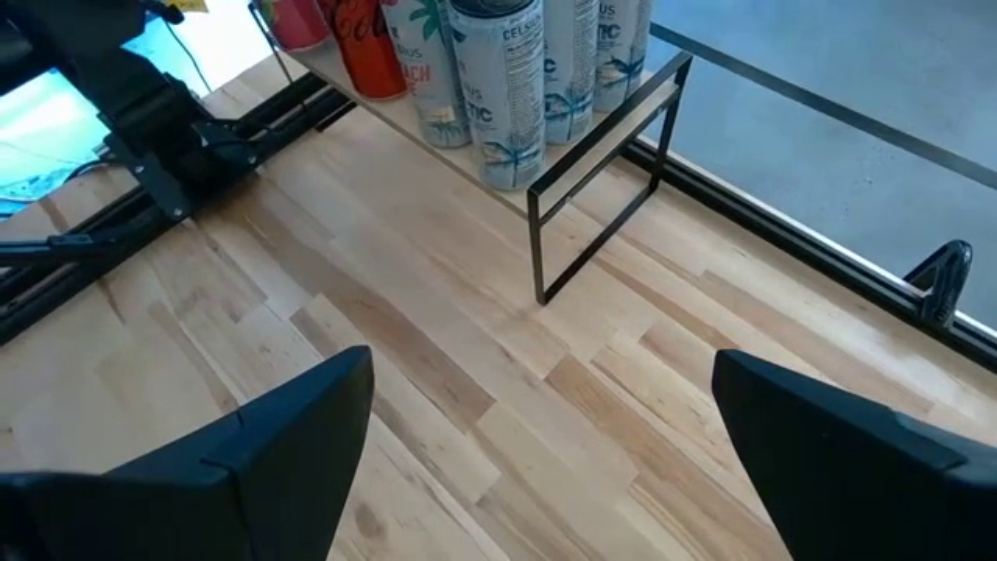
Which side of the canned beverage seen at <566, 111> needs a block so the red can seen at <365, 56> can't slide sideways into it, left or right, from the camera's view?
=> left
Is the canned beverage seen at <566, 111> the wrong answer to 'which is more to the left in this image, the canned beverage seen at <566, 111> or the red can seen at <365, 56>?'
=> yes
